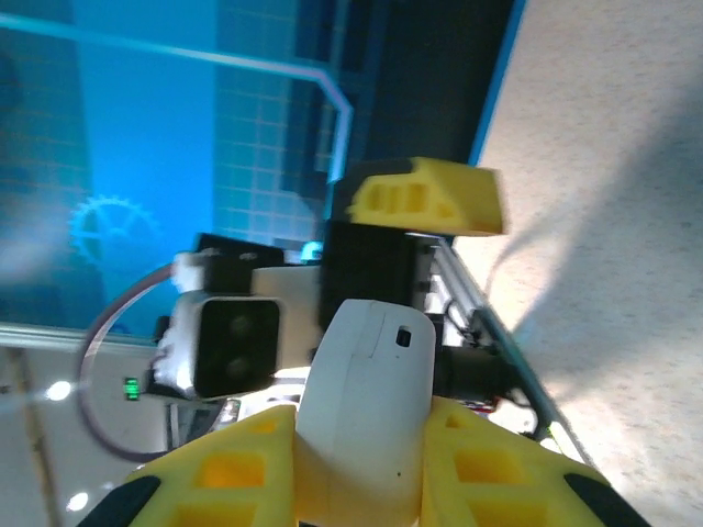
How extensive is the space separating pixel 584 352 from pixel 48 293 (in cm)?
86.4

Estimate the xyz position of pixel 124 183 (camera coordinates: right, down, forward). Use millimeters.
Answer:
(-372, -137, 695)

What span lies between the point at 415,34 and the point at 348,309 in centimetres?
63.3

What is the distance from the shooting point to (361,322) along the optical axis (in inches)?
3.76

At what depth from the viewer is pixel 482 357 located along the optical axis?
0.487m

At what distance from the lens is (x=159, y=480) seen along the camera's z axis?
61mm

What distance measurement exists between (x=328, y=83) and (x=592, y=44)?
36.2 cm

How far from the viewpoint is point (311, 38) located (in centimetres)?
61.5

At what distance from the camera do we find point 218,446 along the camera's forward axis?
0.233 ft

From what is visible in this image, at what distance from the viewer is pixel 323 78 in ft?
2.099

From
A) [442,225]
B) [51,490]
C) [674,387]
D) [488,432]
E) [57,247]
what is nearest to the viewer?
[488,432]

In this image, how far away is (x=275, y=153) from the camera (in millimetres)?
686

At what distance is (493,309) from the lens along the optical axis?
54.0 centimetres

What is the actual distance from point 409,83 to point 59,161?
56.0 centimetres

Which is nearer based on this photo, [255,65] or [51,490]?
[255,65]

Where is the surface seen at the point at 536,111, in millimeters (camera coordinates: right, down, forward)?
(212, -181, 493)

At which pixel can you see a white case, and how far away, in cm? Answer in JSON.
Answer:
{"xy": [368, 395], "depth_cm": 8.0}

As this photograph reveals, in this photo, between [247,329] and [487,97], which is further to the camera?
[487,97]
